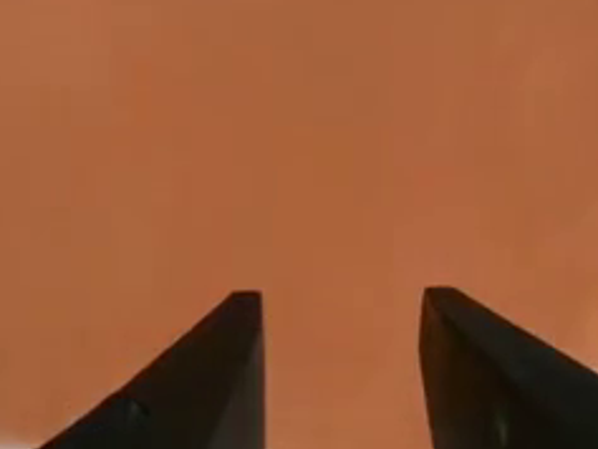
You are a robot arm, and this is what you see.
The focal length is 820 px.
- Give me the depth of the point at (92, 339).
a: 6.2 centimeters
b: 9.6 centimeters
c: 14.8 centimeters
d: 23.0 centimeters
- c
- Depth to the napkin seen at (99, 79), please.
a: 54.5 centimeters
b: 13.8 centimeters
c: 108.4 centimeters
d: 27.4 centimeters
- b
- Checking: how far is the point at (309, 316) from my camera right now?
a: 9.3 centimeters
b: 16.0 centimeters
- b
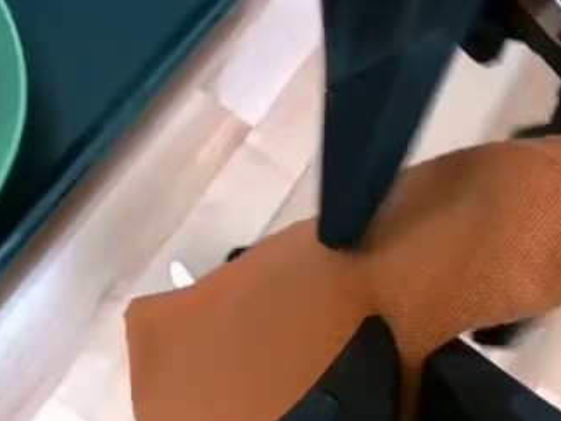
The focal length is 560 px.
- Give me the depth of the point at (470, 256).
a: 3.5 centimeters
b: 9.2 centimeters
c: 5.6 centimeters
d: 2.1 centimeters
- b
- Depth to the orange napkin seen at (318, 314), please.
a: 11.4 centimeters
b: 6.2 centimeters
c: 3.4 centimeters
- a
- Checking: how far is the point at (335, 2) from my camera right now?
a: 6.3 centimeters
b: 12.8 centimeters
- b
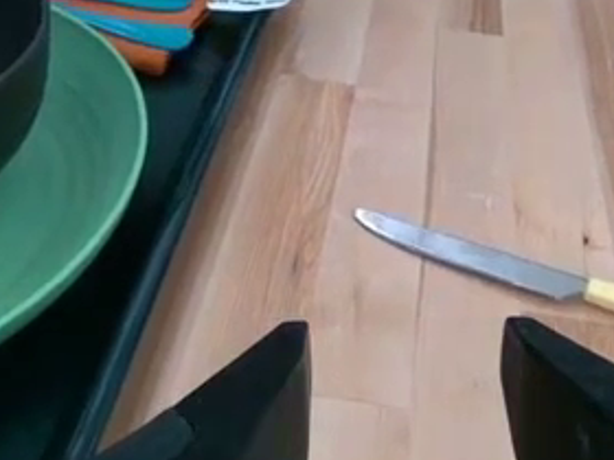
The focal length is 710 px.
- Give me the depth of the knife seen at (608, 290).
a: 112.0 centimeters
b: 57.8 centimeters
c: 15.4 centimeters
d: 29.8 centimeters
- d
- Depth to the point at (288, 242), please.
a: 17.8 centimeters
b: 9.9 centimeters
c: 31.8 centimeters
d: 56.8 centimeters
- c
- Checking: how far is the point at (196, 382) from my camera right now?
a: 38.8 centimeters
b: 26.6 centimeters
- b
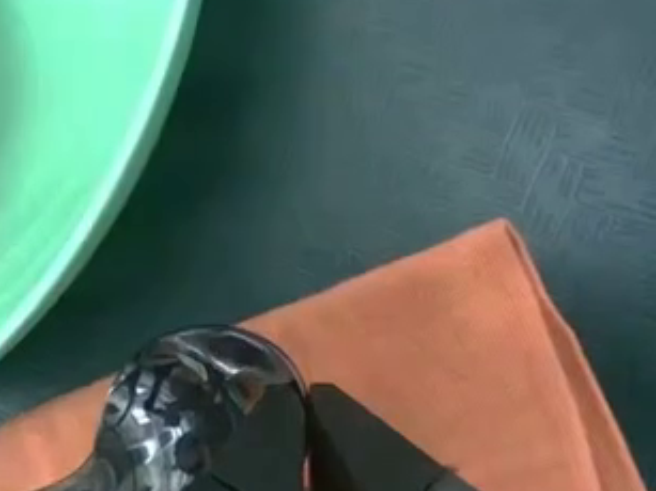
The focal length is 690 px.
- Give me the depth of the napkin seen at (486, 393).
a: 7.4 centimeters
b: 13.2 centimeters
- b
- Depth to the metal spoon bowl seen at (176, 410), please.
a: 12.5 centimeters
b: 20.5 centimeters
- a
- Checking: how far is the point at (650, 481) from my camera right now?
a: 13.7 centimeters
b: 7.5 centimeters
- a
